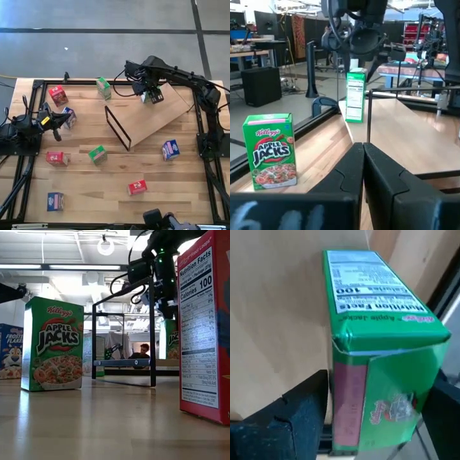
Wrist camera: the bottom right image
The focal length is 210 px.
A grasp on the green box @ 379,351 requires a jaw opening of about 0.038 metres.
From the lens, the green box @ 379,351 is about 0.069 metres away.
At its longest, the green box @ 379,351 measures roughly 0.101 metres.
